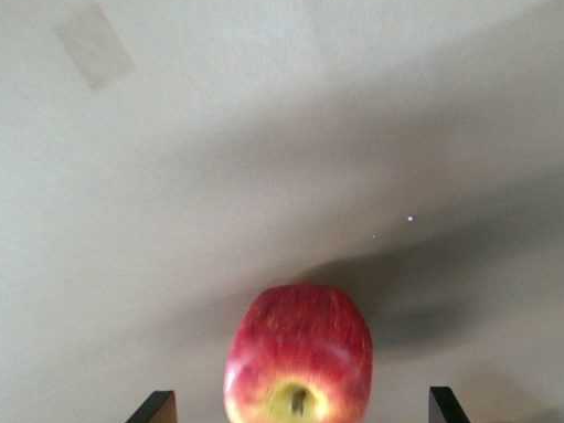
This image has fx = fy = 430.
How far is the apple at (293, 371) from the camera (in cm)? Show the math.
True size ≈ 6.1 cm
Edges: (225, 371), (371, 371)
Size in pixels = 371 - 225 = 146 px
Depth = focal length × true size / size in pixels = 430 × 6.1 / 146 = 18.0 cm
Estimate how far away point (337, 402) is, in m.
0.17
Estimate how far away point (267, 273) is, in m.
0.22
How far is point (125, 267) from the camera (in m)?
0.22
